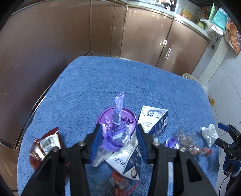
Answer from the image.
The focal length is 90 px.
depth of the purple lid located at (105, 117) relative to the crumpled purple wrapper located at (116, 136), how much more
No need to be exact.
The front-to-back separation from the crumpled purple wrapper located at (116, 136) back to the purple lid located at (105, 117) is 0.05 metres.

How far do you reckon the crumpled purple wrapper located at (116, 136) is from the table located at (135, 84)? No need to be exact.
The distance of the crumpled purple wrapper located at (116, 136) from the table located at (135, 84) is about 0.17 metres.

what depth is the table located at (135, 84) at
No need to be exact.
The estimated depth of the table located at (135, 84) from the camera is 0.25 metres.

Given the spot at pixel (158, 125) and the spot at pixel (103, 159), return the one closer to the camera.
Looking at the spot at pixel (158, 125) and the spot at pixel (103, 159), what sits nearer the lens is the spot at pixel (103, 159).

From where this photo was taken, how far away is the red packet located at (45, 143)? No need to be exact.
The depth of the red packet located at (45, 143) is 0.11 metres.

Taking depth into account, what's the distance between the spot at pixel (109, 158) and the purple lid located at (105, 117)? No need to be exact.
The spot at pixel (109, 158) and the purple lid located at (105, 117) sit about 0.07 metres from each other.

